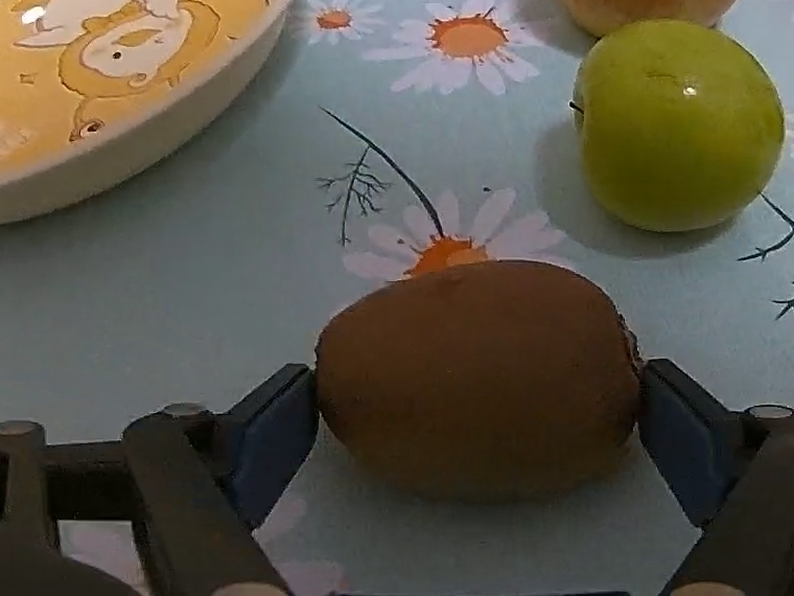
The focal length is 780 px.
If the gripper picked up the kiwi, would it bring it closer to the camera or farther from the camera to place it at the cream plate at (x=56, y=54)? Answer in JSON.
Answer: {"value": "farther"}
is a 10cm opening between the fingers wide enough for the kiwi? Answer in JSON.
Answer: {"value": true}
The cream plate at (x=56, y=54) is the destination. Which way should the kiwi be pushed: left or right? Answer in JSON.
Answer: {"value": "left"}
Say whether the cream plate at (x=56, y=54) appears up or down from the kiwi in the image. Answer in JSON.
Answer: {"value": "up"}
